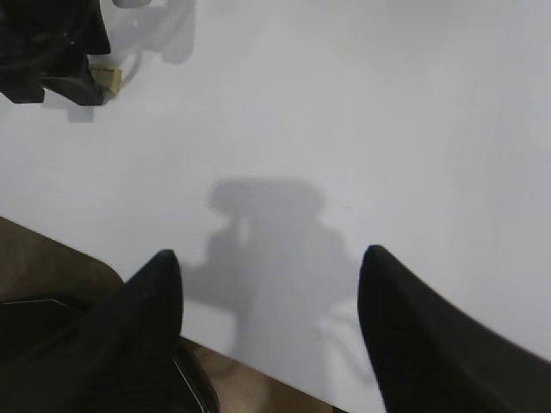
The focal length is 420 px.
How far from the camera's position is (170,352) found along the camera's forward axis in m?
0.107

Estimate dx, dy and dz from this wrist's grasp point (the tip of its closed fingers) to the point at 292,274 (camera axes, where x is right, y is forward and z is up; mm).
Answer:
(12, 191, -36)

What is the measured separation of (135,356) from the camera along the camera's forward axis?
0.275 feet

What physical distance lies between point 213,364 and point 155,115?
71.6 centimetres

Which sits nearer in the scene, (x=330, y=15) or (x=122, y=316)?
(x=122, y=316)

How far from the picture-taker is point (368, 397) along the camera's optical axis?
0.287 meters

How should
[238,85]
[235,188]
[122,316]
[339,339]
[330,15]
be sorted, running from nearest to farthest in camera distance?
[122,316] < [339,339] < [235,188] < [238,85] < [330,15]

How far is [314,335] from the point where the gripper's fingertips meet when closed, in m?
0.196

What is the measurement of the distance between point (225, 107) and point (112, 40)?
120 millimetres

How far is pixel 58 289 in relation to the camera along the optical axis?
944 millimetres

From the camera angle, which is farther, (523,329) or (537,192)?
(537,192)

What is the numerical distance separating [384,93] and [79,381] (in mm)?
348

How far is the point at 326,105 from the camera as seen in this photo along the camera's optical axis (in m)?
0.362

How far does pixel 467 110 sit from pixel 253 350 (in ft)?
0.869

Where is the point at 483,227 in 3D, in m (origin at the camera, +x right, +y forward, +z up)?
(0.161, 0.332, -0.029)

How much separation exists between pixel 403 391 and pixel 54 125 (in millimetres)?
341

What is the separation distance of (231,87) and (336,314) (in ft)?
0.672

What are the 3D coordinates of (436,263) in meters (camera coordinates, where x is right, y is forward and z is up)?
(0.120, 0.320, -0.055)

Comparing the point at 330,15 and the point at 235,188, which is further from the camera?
the point at 330,15

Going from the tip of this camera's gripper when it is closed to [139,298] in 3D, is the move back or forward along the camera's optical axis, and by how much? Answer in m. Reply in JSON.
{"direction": "back", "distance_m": 0.031}

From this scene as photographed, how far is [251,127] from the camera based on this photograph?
35.1 centimetres

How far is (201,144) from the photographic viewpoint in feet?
1.129

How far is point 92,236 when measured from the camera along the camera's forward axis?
1.032 feet

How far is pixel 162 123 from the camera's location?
0.349m

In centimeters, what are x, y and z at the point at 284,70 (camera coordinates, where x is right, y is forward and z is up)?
(0.6, 37.2, 10.6)

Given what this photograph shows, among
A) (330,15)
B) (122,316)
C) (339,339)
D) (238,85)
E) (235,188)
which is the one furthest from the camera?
(330,15)

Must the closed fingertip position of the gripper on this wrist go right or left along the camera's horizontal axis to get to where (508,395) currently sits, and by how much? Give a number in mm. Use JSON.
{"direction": "right", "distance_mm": 32}
